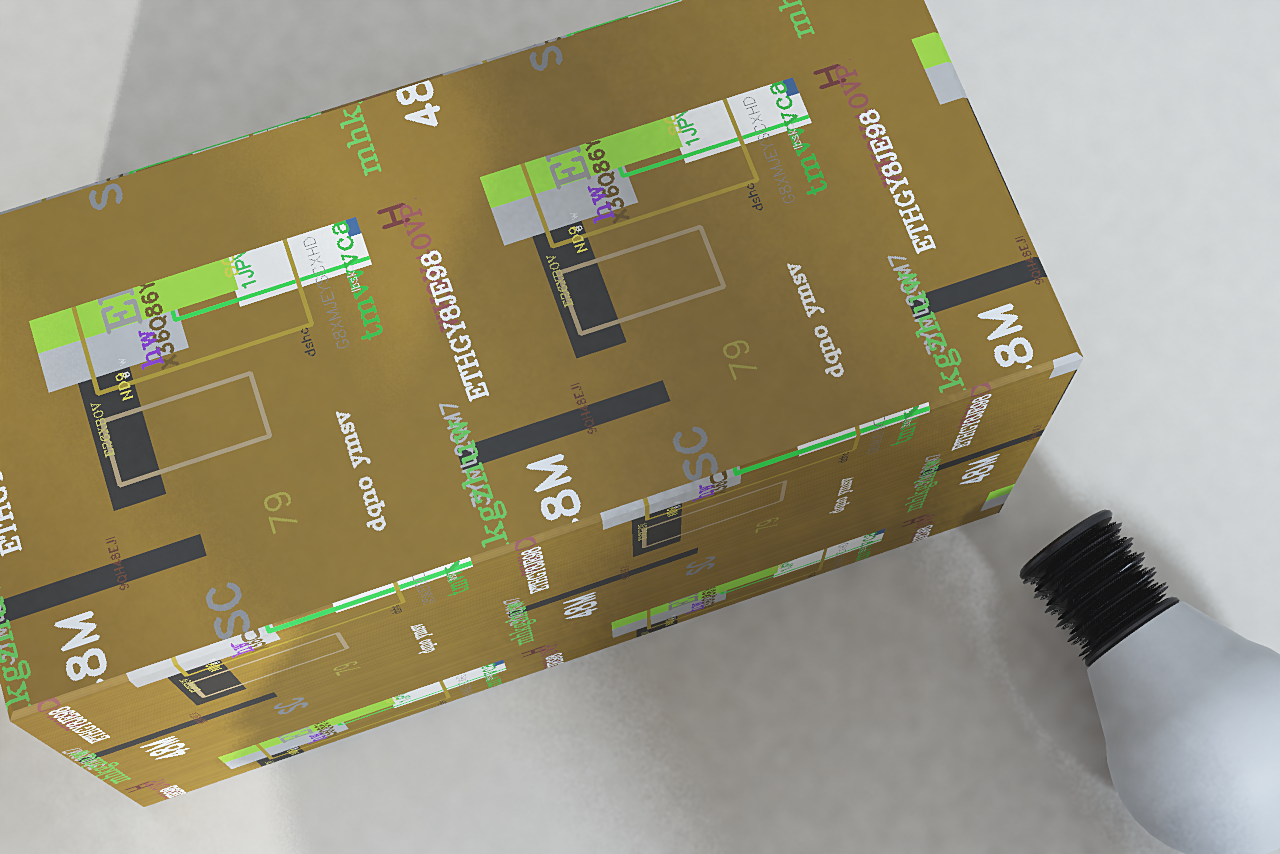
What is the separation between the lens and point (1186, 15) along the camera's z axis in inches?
13.92

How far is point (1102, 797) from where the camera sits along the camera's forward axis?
1.024 feet

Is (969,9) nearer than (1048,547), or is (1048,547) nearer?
(1048,547)

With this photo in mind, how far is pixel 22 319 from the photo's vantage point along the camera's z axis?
0.263 m

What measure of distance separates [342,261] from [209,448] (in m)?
0.029

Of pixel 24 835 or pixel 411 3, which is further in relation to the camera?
pixel 411 3

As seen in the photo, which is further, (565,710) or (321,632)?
(565,710)

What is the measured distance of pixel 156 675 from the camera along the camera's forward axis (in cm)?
25.1

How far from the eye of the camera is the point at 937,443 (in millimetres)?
275

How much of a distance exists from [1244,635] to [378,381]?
0.468 feet

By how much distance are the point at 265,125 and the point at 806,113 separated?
0.375 ft

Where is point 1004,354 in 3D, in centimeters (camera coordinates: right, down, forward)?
(4.5, -0.9, 26.0)

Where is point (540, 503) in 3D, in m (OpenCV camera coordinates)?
(-0.012, 0.009, 0.255)

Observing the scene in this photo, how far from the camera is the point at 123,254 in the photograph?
10.45 inches

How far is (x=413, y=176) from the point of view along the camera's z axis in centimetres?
26.9

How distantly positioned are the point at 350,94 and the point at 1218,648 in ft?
0.541

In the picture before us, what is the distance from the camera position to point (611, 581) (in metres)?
0.283
